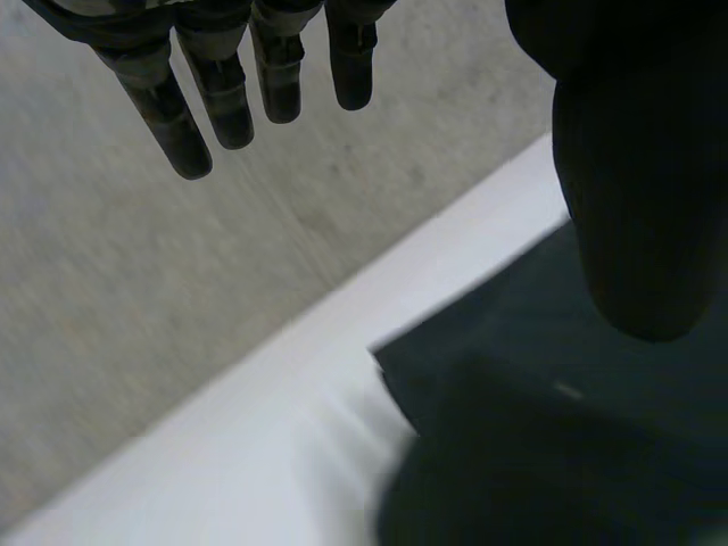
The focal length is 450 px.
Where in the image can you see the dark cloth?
(535, 398)

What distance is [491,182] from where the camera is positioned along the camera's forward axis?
2.351 ft

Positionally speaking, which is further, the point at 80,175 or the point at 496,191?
the point at 496,191

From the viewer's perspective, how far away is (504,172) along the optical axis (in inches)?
28.70

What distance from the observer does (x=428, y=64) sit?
70.8cm

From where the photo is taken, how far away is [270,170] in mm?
628

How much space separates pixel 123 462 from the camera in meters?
0.538

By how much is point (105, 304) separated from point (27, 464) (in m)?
0.215

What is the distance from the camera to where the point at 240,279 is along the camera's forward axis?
62.4cm

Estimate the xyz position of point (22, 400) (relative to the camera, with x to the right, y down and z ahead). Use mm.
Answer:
(-416, 151, 537)

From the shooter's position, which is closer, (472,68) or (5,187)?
(5,187)

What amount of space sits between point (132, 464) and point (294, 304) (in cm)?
28.1

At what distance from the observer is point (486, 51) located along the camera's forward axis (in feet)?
2.450

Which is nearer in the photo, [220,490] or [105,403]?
[220,490]

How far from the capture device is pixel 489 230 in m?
0.528

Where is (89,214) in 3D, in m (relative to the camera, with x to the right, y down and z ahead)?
(-0.342, -0.077, 0.549)

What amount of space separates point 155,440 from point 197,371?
10.2cm

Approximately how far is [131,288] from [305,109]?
0.341 m
